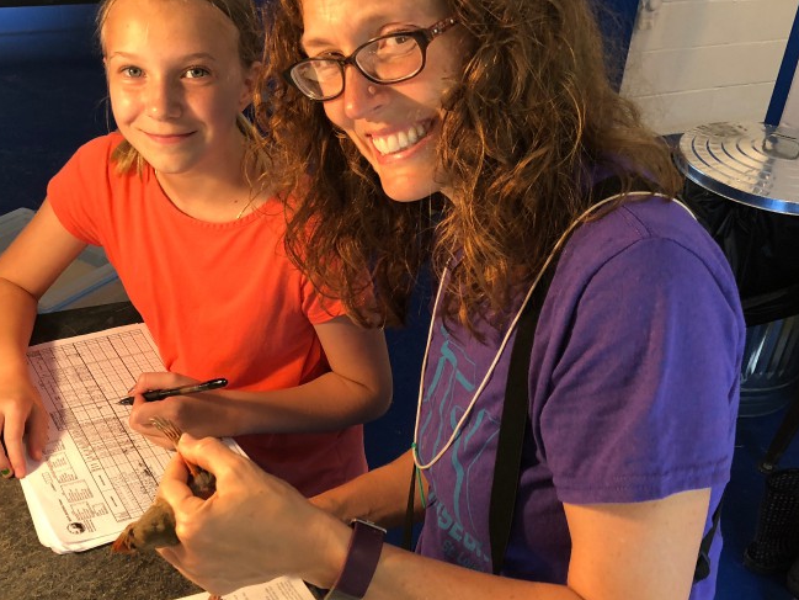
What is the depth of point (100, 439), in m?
1.21
